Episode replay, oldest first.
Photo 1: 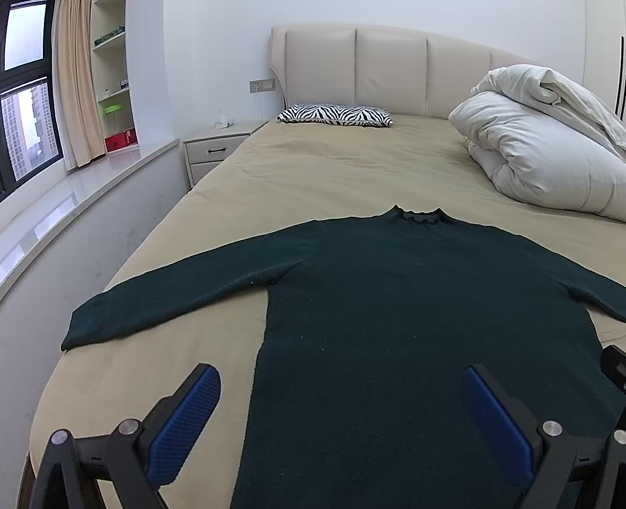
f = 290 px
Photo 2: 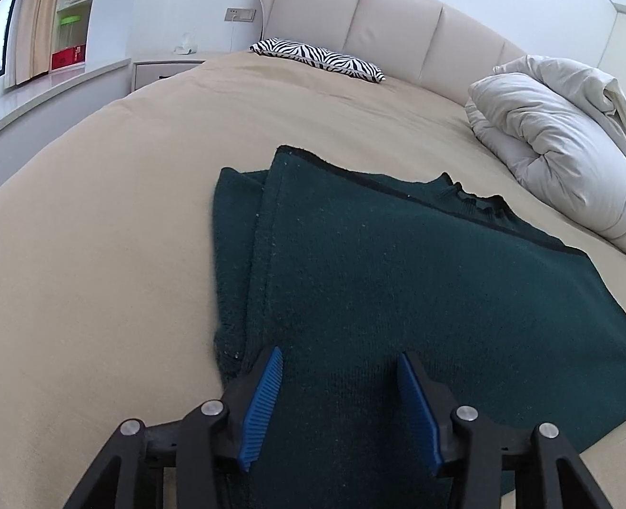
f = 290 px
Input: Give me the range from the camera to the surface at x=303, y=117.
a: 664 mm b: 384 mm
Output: b
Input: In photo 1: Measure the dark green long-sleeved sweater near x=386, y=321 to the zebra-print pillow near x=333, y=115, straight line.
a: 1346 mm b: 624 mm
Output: a
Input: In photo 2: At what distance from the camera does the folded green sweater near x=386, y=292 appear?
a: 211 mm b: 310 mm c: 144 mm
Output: c
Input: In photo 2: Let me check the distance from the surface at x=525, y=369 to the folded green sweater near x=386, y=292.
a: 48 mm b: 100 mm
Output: b
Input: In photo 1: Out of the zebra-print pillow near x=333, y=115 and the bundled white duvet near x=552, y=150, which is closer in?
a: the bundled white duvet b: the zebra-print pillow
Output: a
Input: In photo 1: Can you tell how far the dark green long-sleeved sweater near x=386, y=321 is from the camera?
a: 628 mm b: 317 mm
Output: b
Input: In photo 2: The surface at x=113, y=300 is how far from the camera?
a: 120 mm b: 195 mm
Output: a
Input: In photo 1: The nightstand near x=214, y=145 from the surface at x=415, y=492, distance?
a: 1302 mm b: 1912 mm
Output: b
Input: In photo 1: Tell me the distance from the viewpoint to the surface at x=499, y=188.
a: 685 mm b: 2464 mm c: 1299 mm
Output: a
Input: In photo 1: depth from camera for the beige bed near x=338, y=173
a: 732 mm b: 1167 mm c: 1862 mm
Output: a
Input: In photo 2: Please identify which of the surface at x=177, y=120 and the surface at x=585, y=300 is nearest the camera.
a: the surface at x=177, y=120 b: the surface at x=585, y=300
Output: b
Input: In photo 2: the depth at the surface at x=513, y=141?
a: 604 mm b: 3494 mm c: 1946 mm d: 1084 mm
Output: a
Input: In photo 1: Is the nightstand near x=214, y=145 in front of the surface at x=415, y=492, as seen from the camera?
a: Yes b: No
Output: b
